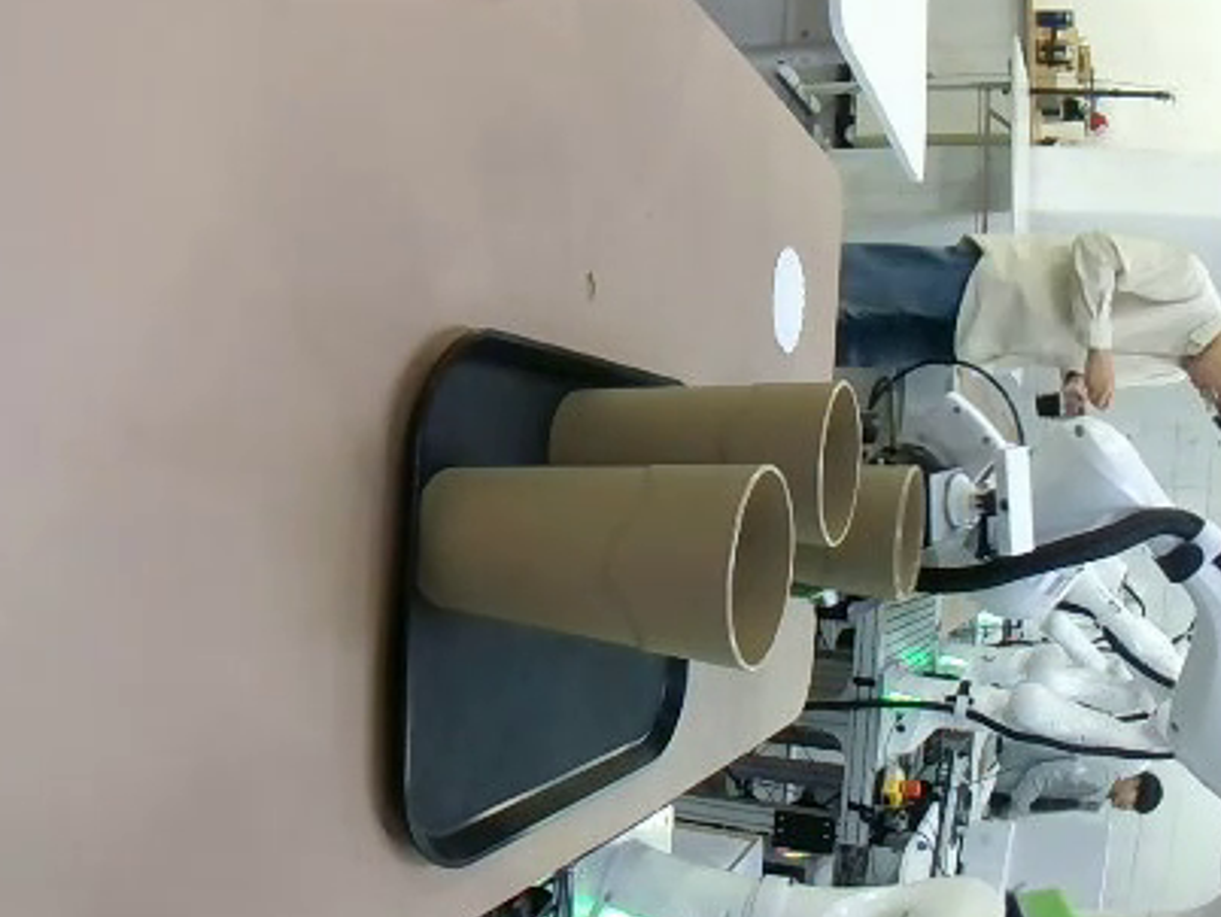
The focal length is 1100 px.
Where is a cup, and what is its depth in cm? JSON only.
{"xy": [669, 560], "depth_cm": 42.7}
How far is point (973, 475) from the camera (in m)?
0.80
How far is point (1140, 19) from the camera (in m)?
3.62
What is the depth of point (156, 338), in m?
0.34
